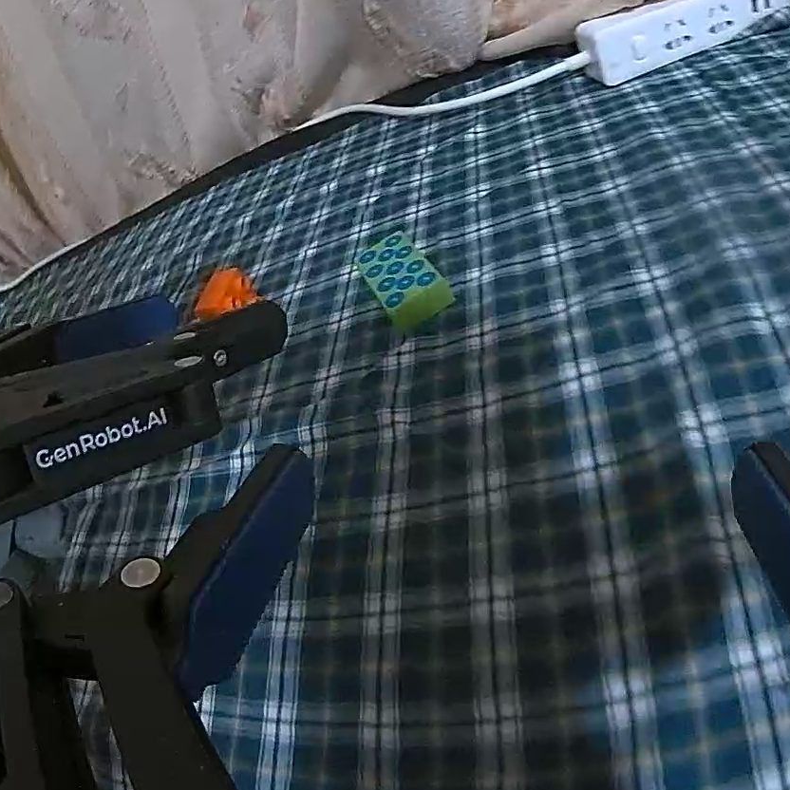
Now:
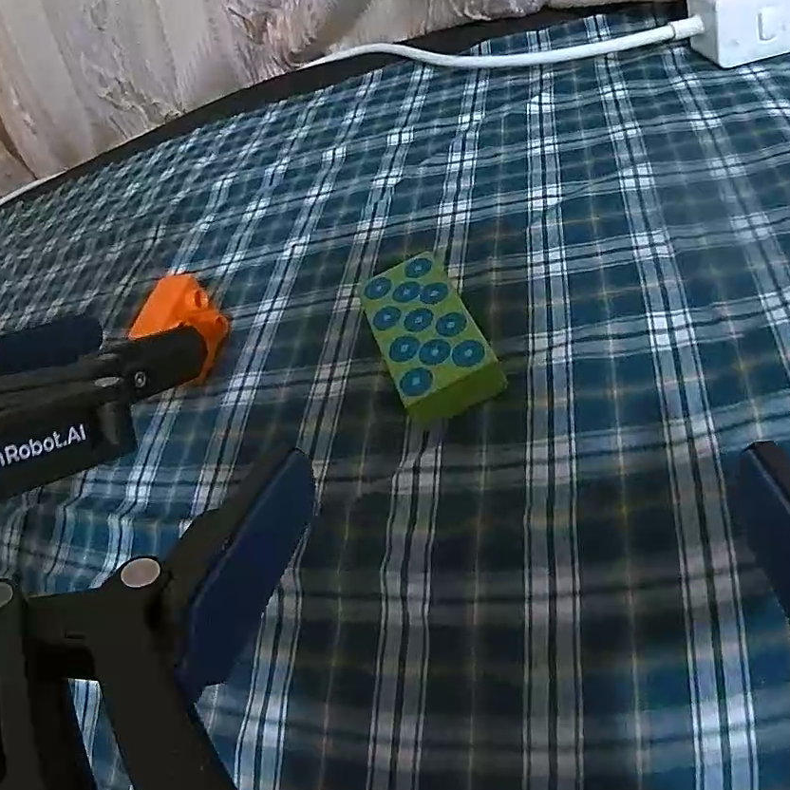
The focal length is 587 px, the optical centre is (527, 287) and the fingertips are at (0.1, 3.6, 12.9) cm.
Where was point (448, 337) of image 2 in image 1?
[414, 273]
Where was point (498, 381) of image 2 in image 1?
[446, 296]
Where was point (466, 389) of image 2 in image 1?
[427, 301]
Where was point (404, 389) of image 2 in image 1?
[388, 306]
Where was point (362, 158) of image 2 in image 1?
[349, 188]
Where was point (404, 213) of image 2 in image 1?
[383, 217]
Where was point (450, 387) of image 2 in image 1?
[415, 299]
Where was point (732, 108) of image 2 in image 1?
[612, 113]
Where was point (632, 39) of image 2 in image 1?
[540, 75]
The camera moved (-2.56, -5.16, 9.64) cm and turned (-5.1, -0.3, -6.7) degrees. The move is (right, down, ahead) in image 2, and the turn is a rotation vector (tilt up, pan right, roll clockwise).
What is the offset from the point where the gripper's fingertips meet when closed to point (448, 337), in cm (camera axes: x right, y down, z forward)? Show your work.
In image 1: (414, 273)
Lens distortion: small
Without the rotation = (414, 273) rotated by (5.1, 0.3, 6.7) degrees = (422, 208)
Disparity in y = 208 - 337 = -129 px
Pixels from centre = 208 - 287 = -79 px
Depth = (focal length × move down - pixels from centre × move ahead) / disparity = (587 × (-5.16) - (-79) × 9.64) / (-129) = (-3028.92 - (-761.56)) / (-129) = -2267.36 / (-129) = 17.6 cm
Right of the camera = (x - centre x) × depth / focal length = (448 - 527) × 17.6 / 587 = -2.4 cm
Down from the camera = (y - centre y) × depth / focal length = (337 - 287) × 17.6 / 587 = 1.5 cm
Offset = (right, down, depth) - fingertips = (-2.4, 1.5, 17.6) - (0.1, 3.6, 12.9) = (-2.5, -2.1, 4.7) cm
Between the fingers? no
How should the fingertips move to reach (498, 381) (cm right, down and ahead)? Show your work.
In image 1: (446, 296)
Lens distortion: small
Without the rotation = (446, 296) rotated by (5.1, 0.3, 6.7) degrees = (451, 234)
Disparity in y = 234 - 381 = -147 px
Pixels from centre = 234 - 287 = -53 px
Depth = (focal length × move down - pixels from centre × move ahead) / disparity = (587 × (-5.16) - (-53) × 9.64) / (-147) = (-3028.92 - (-510.92)) / (-147) = -2518 / (-147) = 17.1 cm
Right of the camera = (x - centre x) × depth / focal length = (498 - 527) × 17.1 / 587 = -0.8 cm
Down from the camera = (y - centre y) × depth / focal length = (381 - 287) × 17.1 / 587 = 2.7 cm
Offset = (right, down, depth) - fingertips = (-0.8, 2.7, 17.1) - (0.1, 3.6, 12.9) = (-0.9, -0.9, 4.2) cm
Between the fingers? no
